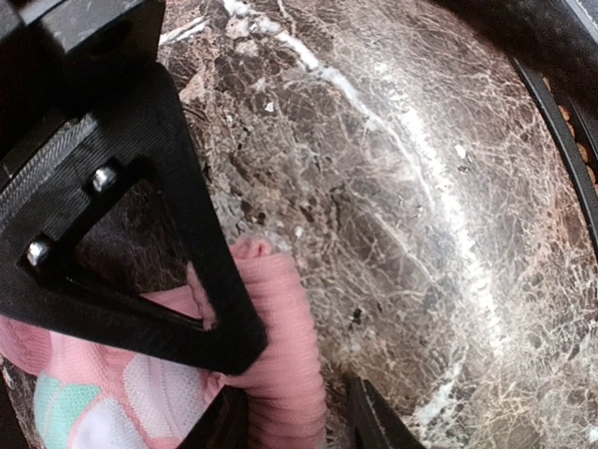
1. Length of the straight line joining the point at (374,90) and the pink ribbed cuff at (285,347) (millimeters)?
91 millimeters.
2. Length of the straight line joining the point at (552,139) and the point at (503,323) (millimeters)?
72 millimeters.
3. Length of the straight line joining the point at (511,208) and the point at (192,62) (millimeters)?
140 millimeters.
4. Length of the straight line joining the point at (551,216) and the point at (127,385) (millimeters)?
169 millimeters.
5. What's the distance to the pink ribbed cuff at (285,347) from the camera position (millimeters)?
86 millimeters.
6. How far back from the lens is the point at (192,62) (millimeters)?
123 millimeters.
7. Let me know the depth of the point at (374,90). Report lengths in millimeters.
107 millimeters.
